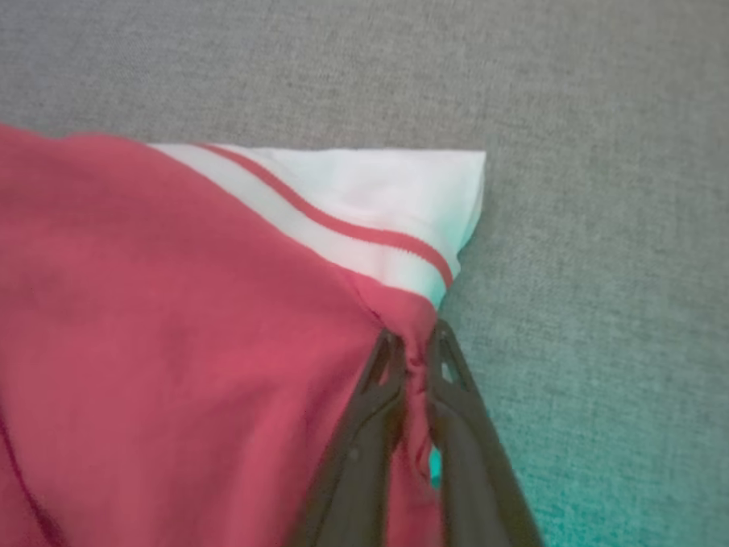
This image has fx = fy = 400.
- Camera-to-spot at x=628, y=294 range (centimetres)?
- The camera sees the spot at x=628, y=294 at a depth of 9.8 centimeters.
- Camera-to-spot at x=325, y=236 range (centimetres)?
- The camera sees the spot at x=325, y=236 at a depth of 10.5 centimeters.
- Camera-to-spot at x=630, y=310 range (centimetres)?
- The camera sees the spot at x=630, y=310 at a depth of 9.7 centimeters.
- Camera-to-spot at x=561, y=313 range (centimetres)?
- The camera sees the spot at x=561, y=313 at a depth of 9.9 centimeters.
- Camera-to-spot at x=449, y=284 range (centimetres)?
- The camera sees the spot at x=449, y=284 at a depth of 10.0 centimeters.
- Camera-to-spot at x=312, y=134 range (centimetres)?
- The camera sees the spot at x=312, y=134 at a depth of 12.8 centimeters.
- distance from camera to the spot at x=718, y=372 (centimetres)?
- The spot at x=718, y=372 sits 8.9 centimeters from the camera.
